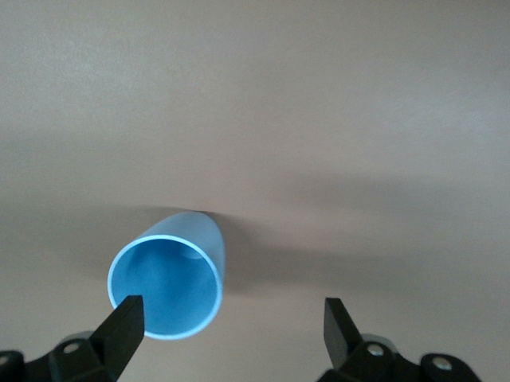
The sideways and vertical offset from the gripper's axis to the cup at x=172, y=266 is 70 mm left and 28 mm down.
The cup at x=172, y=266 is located 153 mm from the end effector's fingertips.
